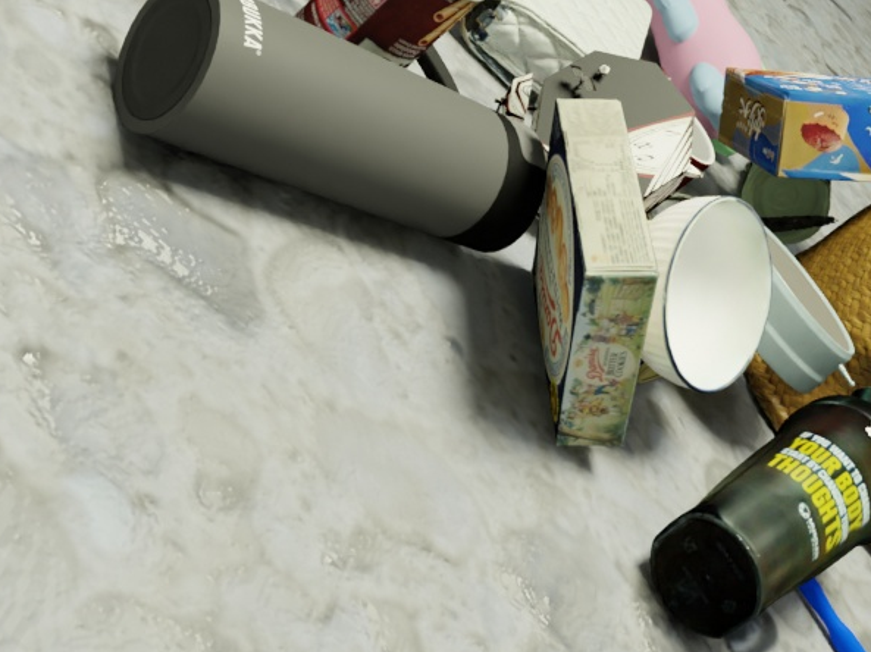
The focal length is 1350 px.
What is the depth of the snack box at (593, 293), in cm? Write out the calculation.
Edge pixels: (593, 100), (593, 446)
Actual size ≈ 19.8 cm
Size in the image = 446 − 100 = 346 px
Depth = focal length × actual size / size in the image = 1350 × 19.8 / 346 = 77.3 cm
